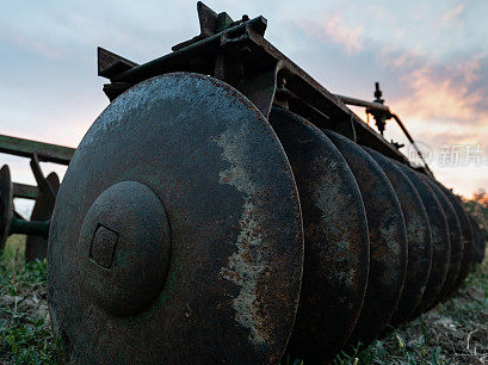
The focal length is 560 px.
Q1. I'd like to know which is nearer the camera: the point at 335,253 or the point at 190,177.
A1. the point at 190,177

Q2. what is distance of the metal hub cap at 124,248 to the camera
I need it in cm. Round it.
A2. around 82 cm

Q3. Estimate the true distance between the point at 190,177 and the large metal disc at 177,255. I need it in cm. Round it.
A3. around 12 cm

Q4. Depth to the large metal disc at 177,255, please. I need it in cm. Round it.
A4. around 81 cm

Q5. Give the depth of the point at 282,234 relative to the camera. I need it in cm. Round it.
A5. around 79 cm

